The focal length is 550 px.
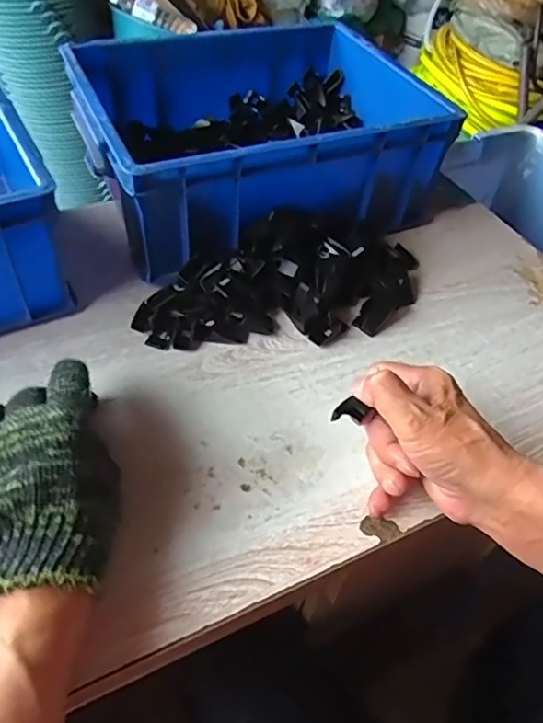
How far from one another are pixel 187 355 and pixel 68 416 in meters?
0.15

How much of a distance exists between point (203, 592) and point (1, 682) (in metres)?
0.12

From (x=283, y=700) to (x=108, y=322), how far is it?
15.03 inches

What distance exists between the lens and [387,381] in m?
0.35

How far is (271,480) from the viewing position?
15.94 inches

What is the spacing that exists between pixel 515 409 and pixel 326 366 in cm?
16.2

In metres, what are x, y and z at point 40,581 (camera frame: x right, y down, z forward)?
(-0.122, 0.117, 0.294)

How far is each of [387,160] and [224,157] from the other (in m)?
0.18

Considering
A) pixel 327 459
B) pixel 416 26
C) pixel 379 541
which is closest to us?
pixel 379 541

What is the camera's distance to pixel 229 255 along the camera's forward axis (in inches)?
20.26

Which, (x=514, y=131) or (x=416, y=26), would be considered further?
(x=416, y=26)

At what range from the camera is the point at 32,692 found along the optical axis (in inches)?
10.37

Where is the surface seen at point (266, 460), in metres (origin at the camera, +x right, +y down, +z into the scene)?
(-0.004, 0.074, 0.416)

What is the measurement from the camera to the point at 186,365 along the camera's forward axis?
0.47 m

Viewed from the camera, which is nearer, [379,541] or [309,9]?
[379,541]

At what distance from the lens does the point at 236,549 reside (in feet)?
1.21

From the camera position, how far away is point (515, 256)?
594 millimetres

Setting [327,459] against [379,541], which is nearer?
[379,541]

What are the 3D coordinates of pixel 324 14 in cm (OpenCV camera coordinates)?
(21.2, -139.4, 222.3)

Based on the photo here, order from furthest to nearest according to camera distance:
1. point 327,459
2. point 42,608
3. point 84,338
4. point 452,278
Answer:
point 452,278
point 84,338
point 327,459
point 42,608

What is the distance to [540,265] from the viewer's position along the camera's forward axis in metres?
0.59

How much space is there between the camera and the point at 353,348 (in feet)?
1.63

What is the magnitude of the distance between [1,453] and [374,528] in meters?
0.24
